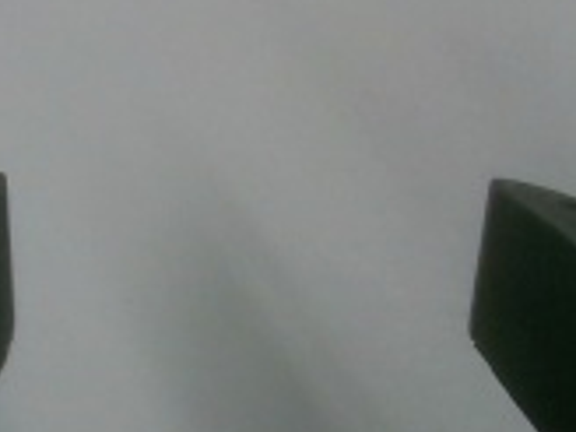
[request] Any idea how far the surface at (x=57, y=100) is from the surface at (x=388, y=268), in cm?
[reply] About 8.5cm apart.
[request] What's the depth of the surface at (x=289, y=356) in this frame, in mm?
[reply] About 163mm.
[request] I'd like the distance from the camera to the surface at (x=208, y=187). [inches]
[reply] 6.8in or so.
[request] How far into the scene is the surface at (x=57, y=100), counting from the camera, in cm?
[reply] Close to 17.5cm.
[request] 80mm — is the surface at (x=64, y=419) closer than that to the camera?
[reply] Nope.
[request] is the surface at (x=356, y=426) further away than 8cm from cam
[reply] Yep.
